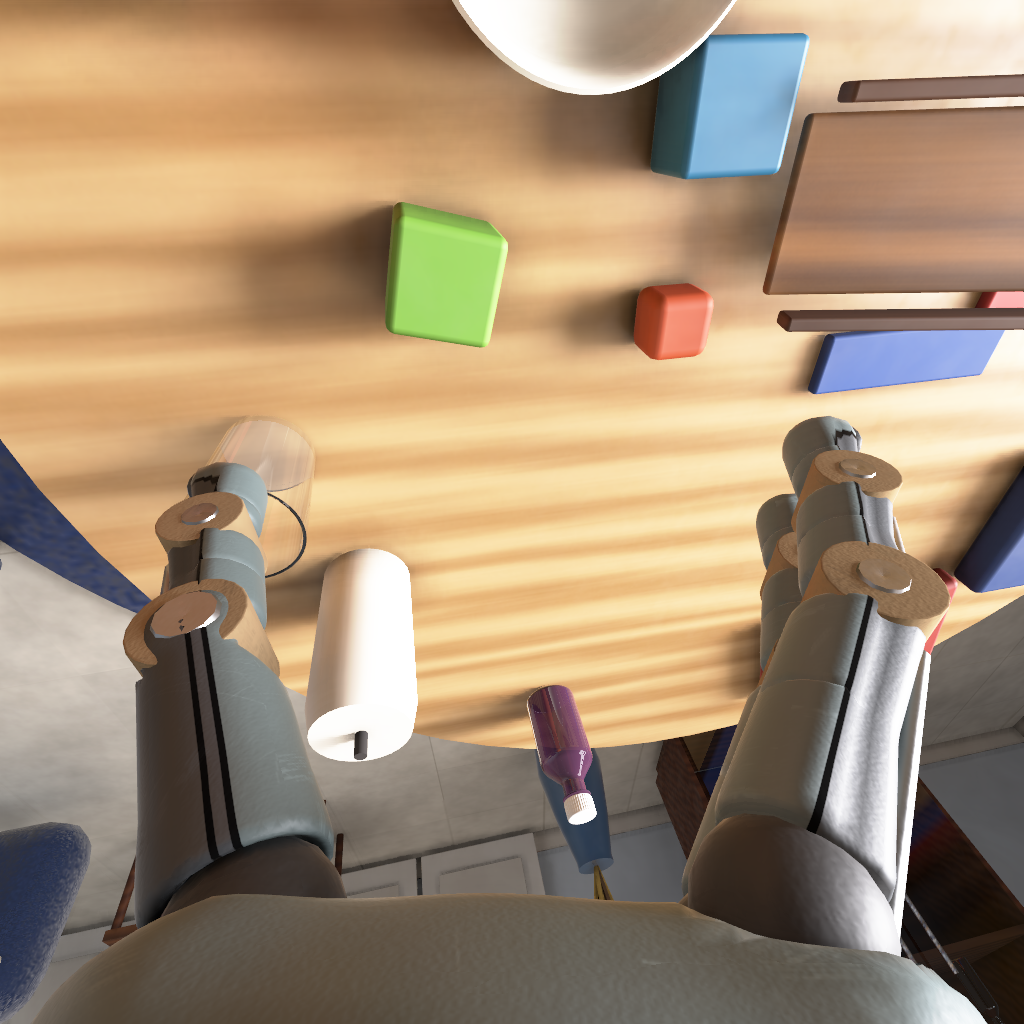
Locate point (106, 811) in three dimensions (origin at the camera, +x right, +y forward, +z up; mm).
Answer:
(-1453, 1890, -1073)

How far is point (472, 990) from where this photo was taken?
0.108 ft

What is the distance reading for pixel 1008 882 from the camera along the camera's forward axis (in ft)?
8.072

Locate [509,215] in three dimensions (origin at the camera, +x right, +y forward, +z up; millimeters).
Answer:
(-1, 301, 169)

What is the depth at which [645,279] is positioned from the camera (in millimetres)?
337

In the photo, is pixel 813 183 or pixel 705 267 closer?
pixel 813 183

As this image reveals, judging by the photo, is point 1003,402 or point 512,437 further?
point 1003,402

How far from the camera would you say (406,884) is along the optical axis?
8.007ft

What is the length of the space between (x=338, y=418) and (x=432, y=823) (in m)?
2.557

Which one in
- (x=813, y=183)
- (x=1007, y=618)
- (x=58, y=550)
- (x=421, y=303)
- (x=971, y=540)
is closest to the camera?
(x=421, y=303)

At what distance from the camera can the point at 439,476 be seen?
39.6 centimetres

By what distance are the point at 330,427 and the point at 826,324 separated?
1.024ft

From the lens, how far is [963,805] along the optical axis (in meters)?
2.731

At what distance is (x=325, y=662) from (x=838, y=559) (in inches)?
12.92

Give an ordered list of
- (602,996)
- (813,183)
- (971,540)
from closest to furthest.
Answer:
(602,996), (813,183), (971,540)

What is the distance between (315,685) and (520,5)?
372 mm

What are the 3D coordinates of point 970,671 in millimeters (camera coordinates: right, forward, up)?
(2192, 2522, -762)

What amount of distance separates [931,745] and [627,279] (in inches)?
149.35

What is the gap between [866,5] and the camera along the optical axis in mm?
274

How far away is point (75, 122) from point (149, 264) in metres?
0.062

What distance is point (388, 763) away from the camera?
6.722 ft

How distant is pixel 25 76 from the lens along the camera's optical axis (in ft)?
0.763
